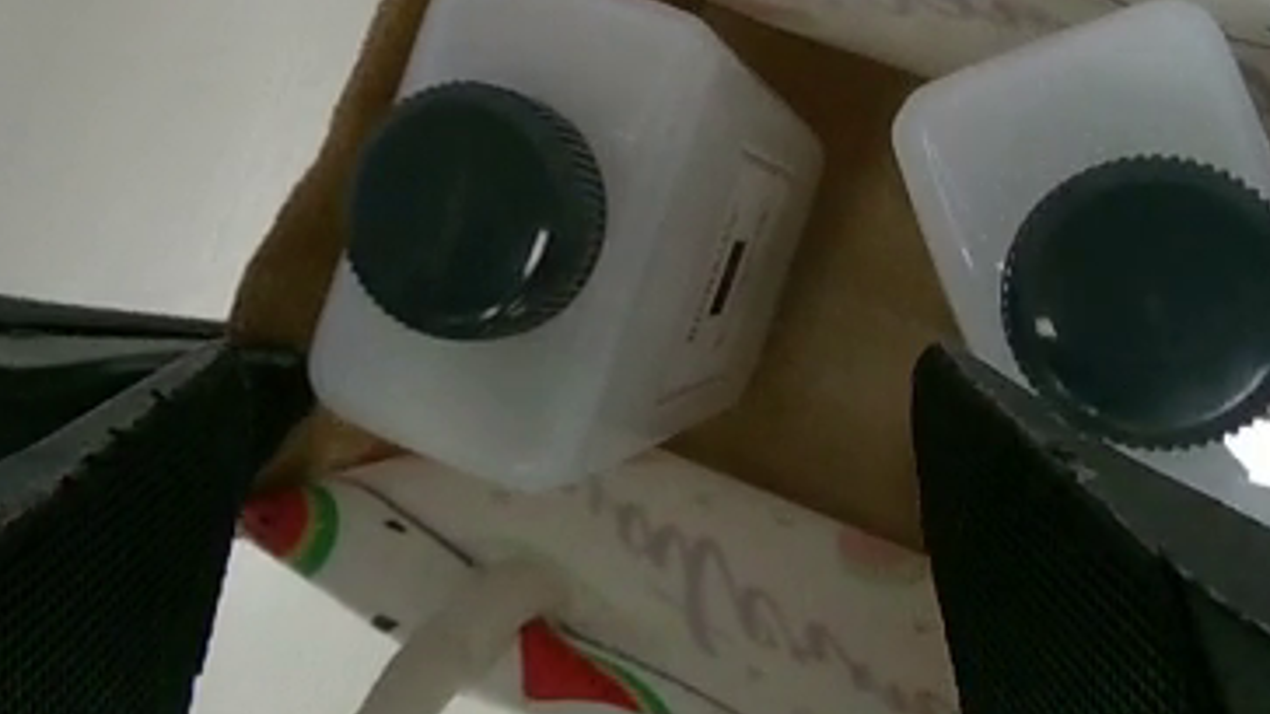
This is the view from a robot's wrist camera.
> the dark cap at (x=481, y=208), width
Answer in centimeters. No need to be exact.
~3 centimeters
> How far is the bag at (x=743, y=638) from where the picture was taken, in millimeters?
~253 millimeters
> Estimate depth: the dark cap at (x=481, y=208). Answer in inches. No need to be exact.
~7 inches
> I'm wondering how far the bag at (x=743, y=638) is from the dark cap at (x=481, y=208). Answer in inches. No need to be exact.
~5 inches
